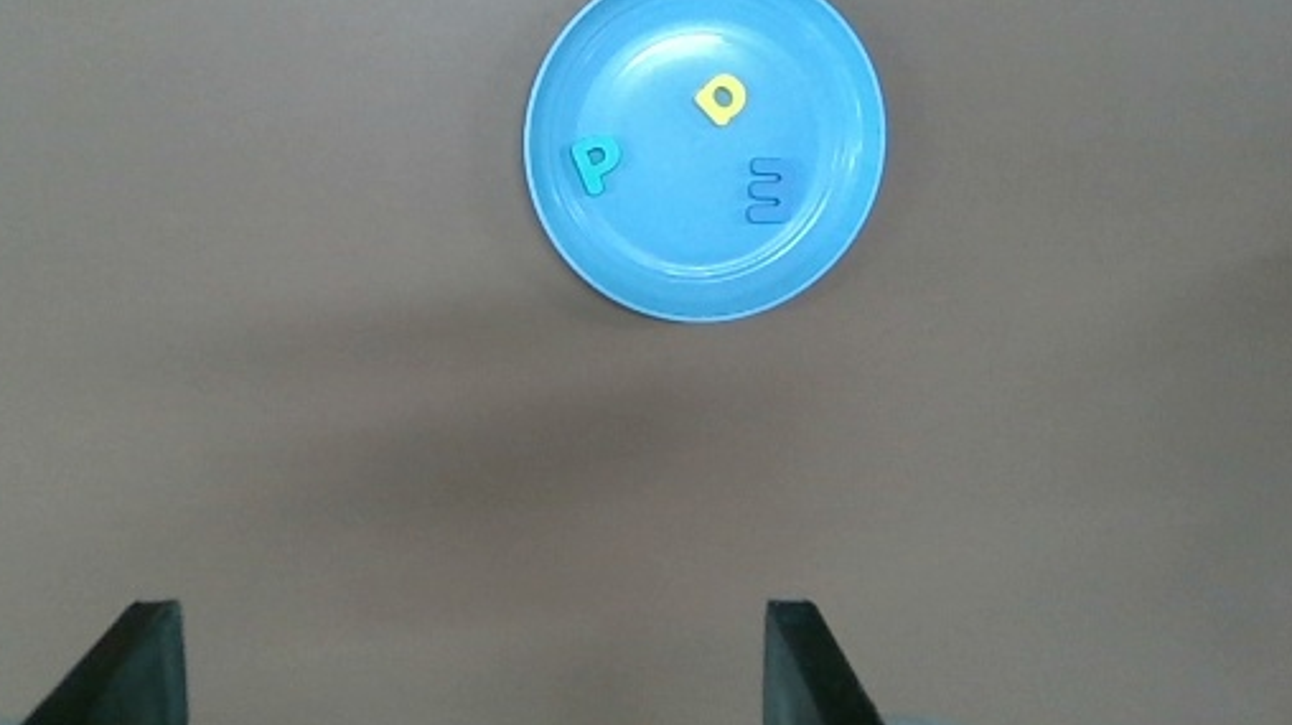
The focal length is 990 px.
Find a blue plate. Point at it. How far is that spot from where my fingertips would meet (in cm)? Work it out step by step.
Where the fingertips would meet: at (477, 623), depth ≈ 16.4 cm
Blue plate: at (703, 113), depth ≈ 55.2 cm
Forward = object depth - fingertip depth = 55.2 - 16.4 = 38.8 cm
Right of the fingertips ≈ 10.2 cm
Down from the fingertips ≈ -13.9 cm
Distance = √(forward² + right² + down²) = √(38.8² + 10.2² + (-13.9)²) = 42.5 cm
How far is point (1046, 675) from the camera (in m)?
0.623
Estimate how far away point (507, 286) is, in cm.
56.8
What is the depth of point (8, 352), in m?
0.563
